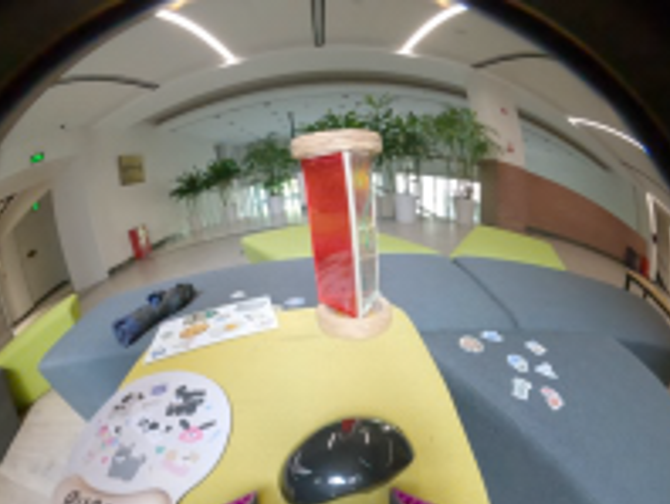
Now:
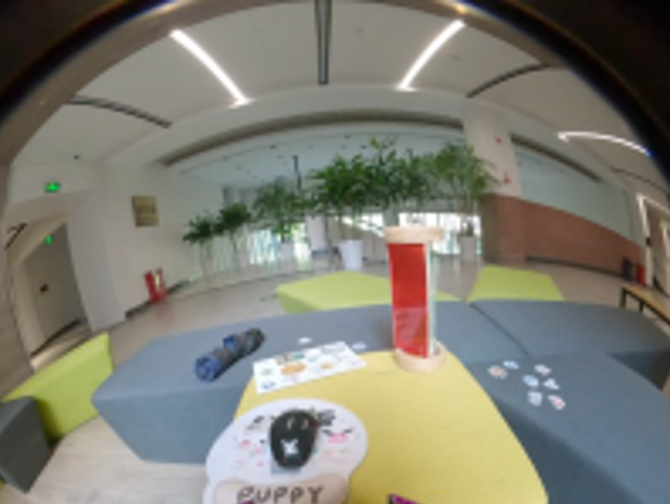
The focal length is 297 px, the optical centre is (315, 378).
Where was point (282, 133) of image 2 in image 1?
[276, 91]
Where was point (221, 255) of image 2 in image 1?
[209, 209]
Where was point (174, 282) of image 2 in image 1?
[159, 238]
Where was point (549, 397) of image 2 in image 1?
[542, 389]
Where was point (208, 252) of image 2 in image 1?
[195, 207]
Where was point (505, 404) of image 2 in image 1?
[474, 392]
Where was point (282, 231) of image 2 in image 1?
[272, 186]
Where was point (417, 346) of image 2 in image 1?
[343, 302]
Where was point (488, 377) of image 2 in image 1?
[457, 350]
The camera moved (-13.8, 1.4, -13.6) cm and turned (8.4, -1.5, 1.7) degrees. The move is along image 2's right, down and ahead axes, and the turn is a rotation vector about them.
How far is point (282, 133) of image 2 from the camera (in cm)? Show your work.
In image 1: (276, 91)
Lens distortion: too large to triangulate
Depth by eye ≈ 438.7 cm
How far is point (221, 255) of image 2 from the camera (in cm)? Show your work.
In image 1: (209, 209)
Lens distortion: too large to triangulate
Depth by eye ≈ 604.4 cm
